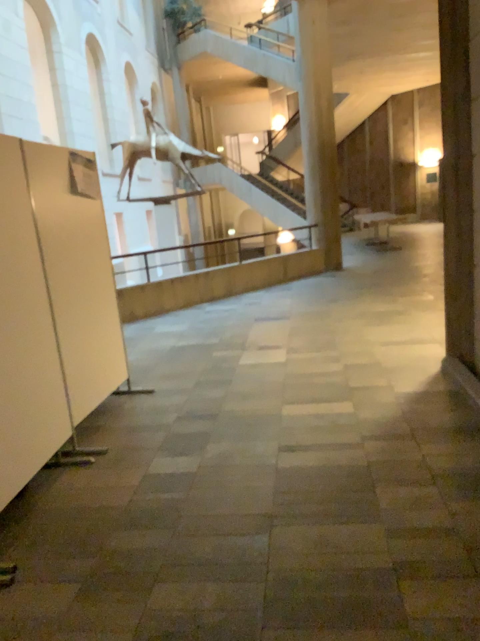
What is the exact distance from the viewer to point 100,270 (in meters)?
4.14

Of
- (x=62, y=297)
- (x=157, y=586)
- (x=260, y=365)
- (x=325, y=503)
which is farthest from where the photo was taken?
(x=260, y=365)

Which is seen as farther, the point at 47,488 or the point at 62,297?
the point at 62,297

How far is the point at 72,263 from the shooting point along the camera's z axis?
3.66m

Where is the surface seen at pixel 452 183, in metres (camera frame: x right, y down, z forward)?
(1.57, -1.01, 3.99)

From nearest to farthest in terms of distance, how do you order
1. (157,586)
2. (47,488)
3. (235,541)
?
(157,586)
(235,541)
(47,488)

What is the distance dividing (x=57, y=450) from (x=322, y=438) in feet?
5.41

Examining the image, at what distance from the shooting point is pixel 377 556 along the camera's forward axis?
2201 mm

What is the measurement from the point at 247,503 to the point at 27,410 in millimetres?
1264

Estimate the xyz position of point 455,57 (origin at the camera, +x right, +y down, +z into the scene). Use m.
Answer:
(1.53, -1.86, 3.85)

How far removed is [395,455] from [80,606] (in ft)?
5.82

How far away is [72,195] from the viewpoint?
3.73m

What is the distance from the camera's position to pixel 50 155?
339cm

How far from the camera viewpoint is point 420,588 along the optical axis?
2.01 metres

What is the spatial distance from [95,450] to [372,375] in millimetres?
2197

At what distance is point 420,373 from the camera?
13.9ft

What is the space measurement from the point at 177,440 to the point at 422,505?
159cm

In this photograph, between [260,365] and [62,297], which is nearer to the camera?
[62,297]

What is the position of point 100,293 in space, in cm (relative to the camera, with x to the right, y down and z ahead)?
(-108, -20, 411)

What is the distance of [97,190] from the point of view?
4.28m

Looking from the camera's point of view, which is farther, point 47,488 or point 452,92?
point 452,92

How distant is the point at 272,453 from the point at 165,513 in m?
0.79

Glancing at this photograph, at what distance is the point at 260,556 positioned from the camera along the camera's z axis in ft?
7.45
